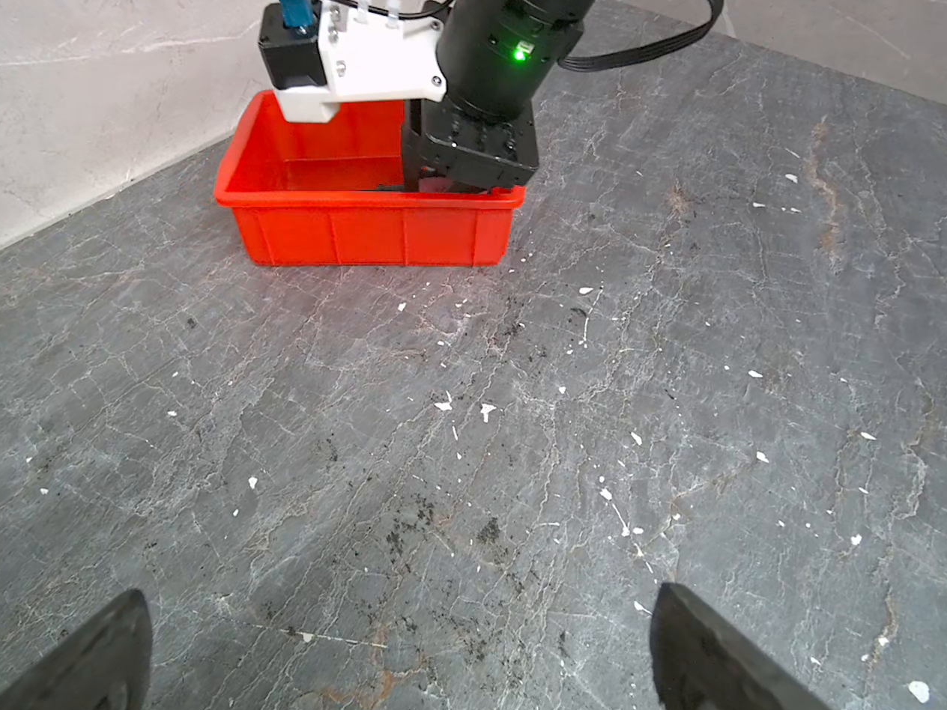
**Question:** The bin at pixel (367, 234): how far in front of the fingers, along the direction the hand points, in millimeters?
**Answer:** 267 millimetres

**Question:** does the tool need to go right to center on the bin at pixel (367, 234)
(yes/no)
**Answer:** no

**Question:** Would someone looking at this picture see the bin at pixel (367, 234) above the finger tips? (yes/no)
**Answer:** yes

